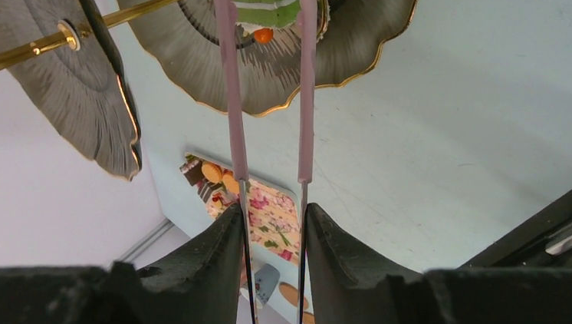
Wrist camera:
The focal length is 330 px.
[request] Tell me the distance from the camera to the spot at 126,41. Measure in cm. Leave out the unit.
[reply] 61.5
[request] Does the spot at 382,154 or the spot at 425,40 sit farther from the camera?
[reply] spot at 382,154
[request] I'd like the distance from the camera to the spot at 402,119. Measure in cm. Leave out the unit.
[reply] 36.0
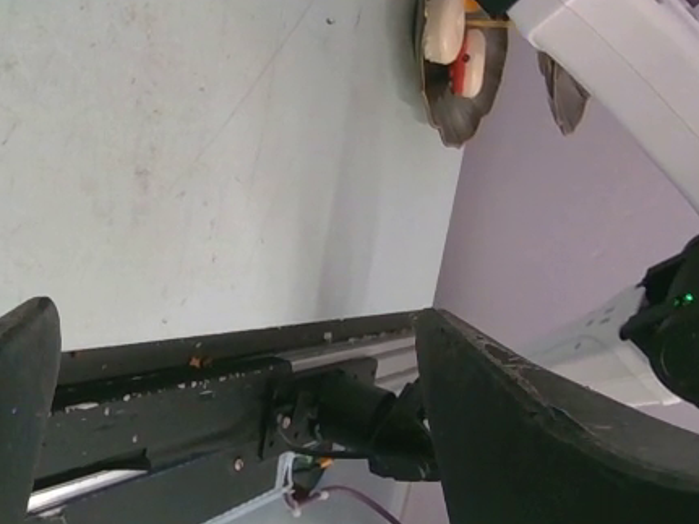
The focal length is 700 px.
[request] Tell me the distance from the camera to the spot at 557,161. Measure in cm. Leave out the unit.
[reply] 88.7
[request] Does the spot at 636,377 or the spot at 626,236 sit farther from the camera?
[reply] spot at 626,236
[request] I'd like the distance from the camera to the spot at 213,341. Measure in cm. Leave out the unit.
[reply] 52.0
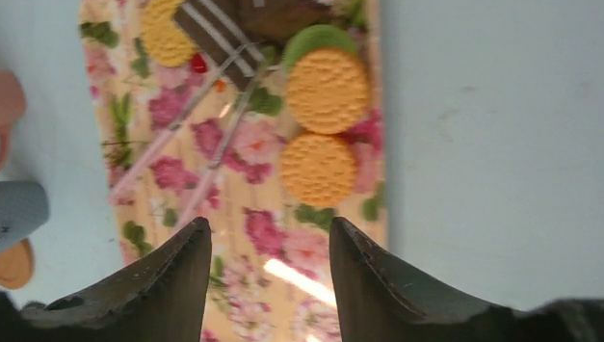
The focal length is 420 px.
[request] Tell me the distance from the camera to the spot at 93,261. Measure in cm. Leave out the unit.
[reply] 37.2
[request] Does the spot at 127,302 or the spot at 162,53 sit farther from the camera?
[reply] spot at 162,53
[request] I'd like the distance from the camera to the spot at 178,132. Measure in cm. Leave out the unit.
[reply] 29.7
